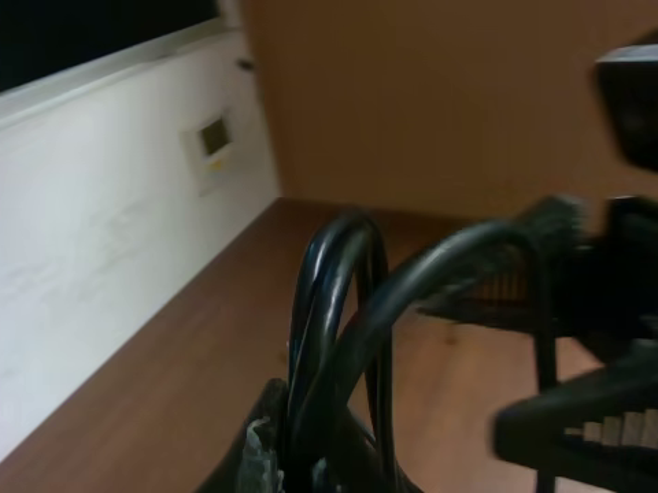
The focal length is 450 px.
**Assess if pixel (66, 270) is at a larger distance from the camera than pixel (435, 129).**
no

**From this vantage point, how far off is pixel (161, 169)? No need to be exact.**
724 millimeters

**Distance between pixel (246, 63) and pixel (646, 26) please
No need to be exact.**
653 millimeters

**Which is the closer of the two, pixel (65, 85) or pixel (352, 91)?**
pixel (65, 85)

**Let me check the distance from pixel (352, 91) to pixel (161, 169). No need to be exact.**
380 millimeters

